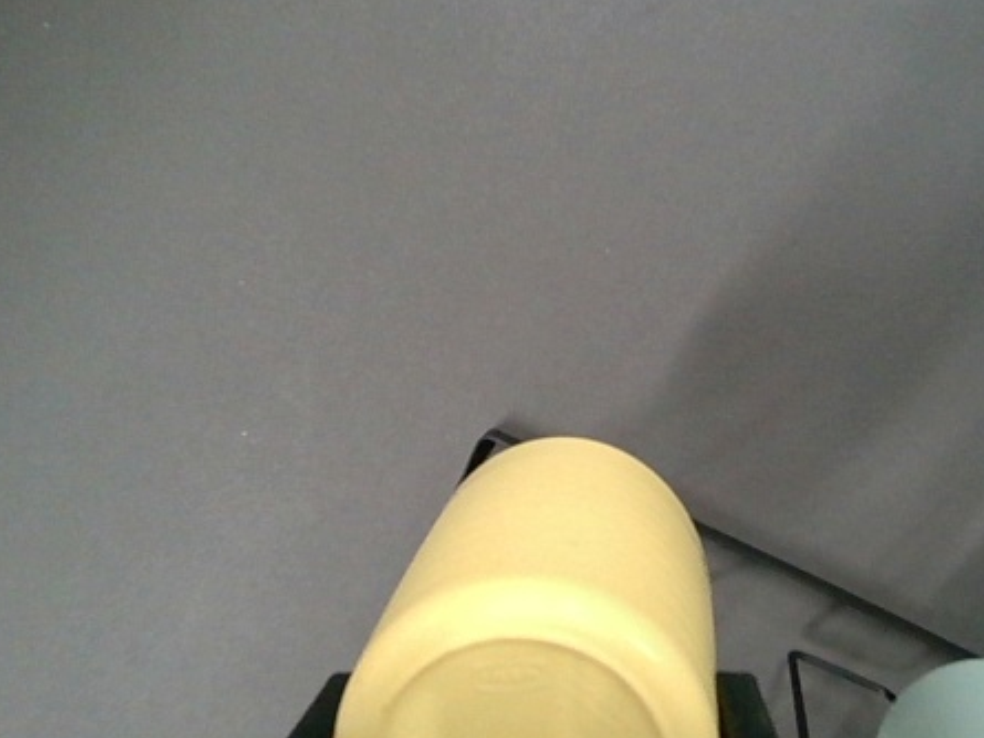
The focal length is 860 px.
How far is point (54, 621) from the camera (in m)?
0.35
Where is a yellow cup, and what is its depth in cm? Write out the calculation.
Position in the image: (527, 723)
Opposite edges: (346, 693), (713, 693)
Size in pixels = 713 - 346 = 367 px
Real size ≈ 5.5 cm
Distance = focal length * real size / size in pixels = 860 * 5.5 / 367 = 12.9 cm
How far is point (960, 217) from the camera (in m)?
0.31
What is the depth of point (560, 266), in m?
0.32
